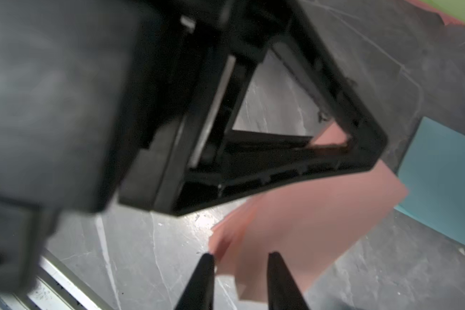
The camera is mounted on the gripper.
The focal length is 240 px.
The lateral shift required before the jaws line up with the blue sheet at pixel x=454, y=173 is 18.1 centimeters right.
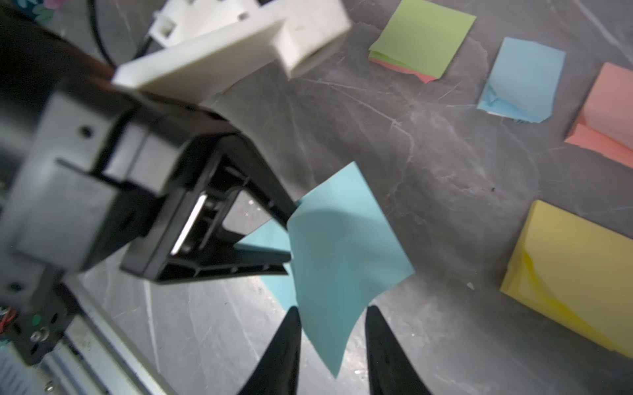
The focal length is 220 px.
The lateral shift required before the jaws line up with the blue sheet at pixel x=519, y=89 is 16.1 centimeters right.
